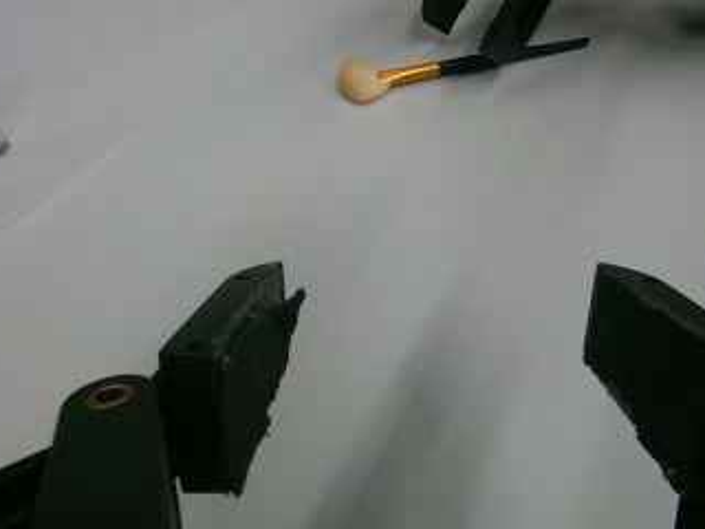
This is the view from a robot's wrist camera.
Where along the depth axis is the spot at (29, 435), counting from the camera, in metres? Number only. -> 0.159
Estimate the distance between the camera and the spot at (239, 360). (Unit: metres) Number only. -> 0.073
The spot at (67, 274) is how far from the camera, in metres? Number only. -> 0.190
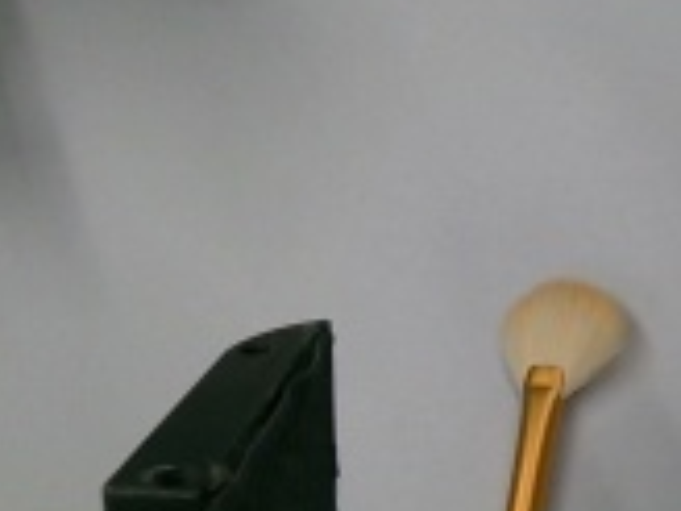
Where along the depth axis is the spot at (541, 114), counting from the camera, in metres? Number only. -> 0.218
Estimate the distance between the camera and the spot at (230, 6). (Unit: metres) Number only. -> 0.272
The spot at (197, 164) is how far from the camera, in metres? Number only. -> 0.248
